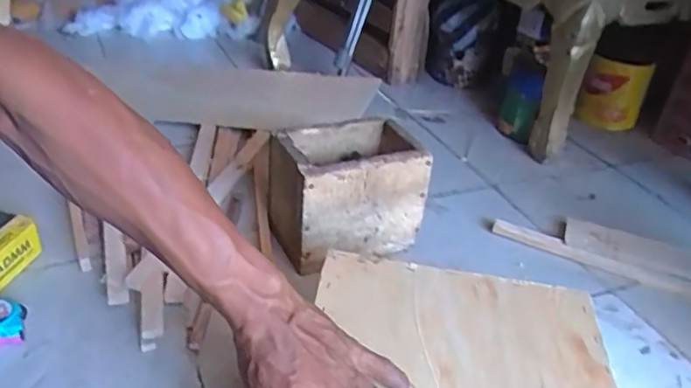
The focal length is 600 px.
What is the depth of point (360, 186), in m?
0.80
